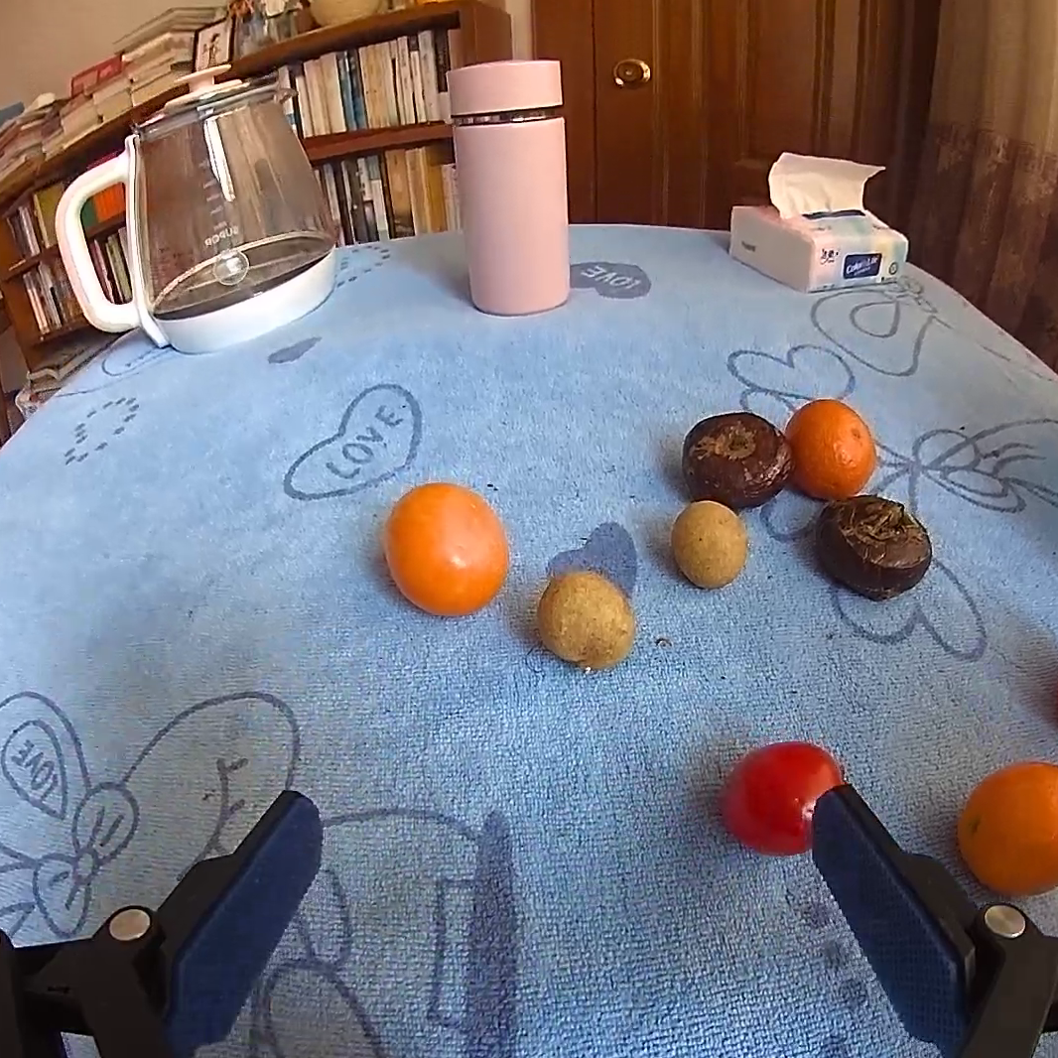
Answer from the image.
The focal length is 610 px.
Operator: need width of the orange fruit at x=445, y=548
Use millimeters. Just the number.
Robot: 37
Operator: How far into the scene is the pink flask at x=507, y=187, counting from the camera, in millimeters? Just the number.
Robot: 277
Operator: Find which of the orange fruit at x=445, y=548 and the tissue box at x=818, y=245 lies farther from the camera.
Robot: tissue box
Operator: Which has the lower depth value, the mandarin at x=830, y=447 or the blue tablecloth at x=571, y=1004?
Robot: blue tablecloth
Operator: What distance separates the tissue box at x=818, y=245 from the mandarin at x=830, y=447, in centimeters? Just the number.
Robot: 25.7
